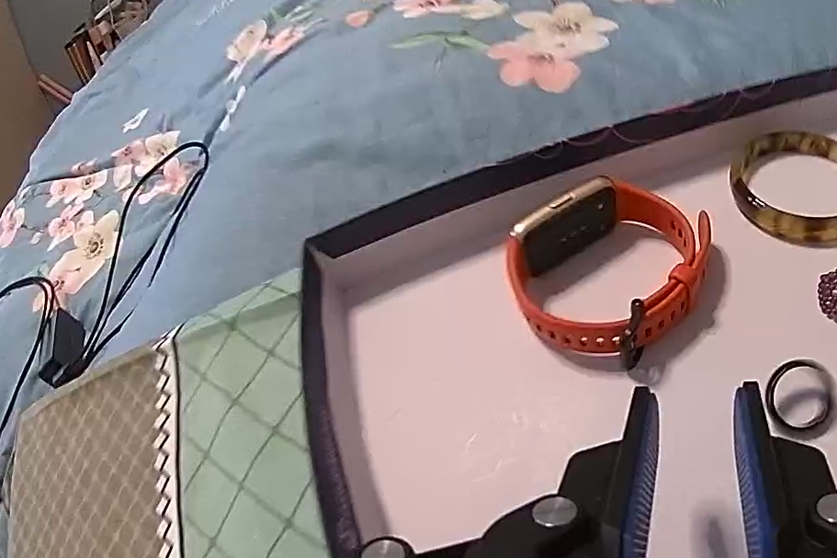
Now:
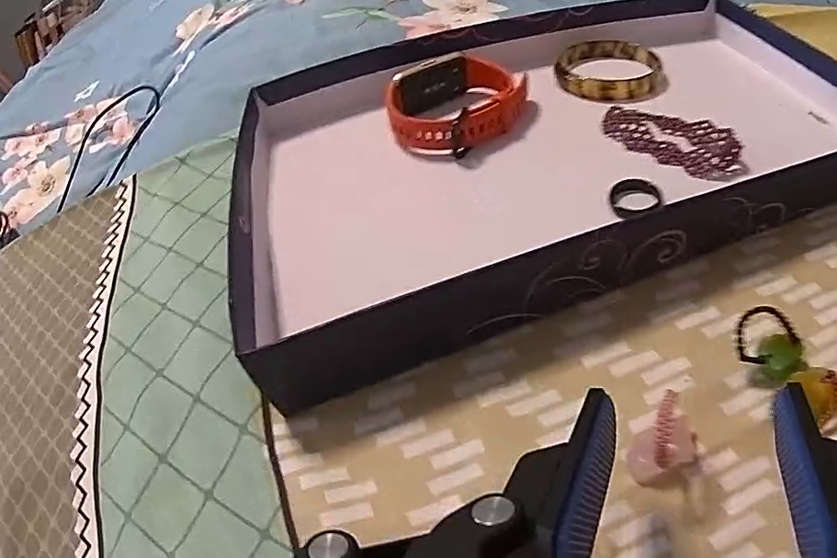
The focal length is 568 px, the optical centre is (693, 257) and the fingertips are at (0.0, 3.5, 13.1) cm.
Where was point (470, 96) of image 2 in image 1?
[623, 238]
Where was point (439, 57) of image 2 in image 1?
[575, 189]
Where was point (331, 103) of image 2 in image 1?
[422, 245]
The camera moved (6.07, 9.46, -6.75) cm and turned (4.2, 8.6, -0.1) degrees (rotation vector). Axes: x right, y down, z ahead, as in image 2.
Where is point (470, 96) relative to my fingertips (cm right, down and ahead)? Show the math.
In image 1: (623, 238)
Lens distortion: too large to triangulate
Estimated depth ~ 28.0 cm
Right of the camera ~ -12.0 cm
Down from the camera ~ -8.7 cm
Offset = (right, down, depth) - fingertips = (-12.0, -8.7, 28.0) - (0.0, 3.5, 13.1) = (-12.0, -12.2, 14.9) cm
If I closed now, would that point be between the fingertips? no
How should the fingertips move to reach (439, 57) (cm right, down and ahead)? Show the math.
In image 1: (575, 189)
Lens distortion: too large to triangulate
Estimated depth ~ 25.7 cm
Right of the camera ~ -13.0 cm
Down from the camera ~ -10.3 cm
Offset = (right, down, depth) - fingertips = (-13.0, -10.3, 25.7) - (0.0, 3.5, 13.1) = (-13.0, -13.8, 12.6) cm
If I closed now, would that point be between the fingertips? no
